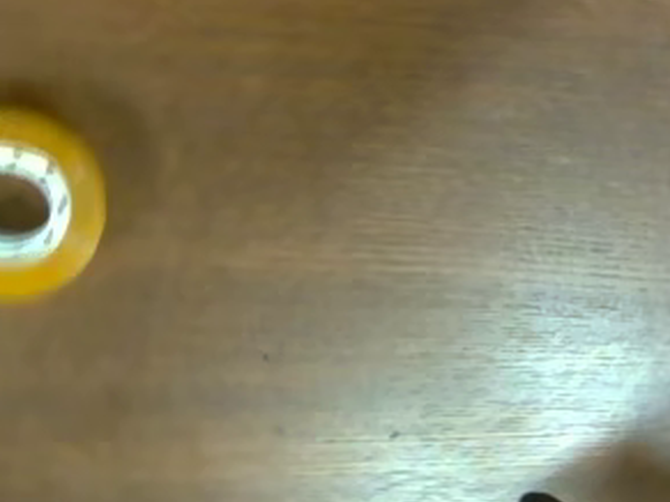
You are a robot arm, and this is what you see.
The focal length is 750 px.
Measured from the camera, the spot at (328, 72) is 9 in away.
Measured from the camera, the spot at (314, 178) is 9 in away.
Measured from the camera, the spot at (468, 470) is 11 in away.
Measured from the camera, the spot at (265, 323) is 10 in away.
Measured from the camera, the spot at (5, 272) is 8 in away.
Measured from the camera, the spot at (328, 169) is 9 in away.
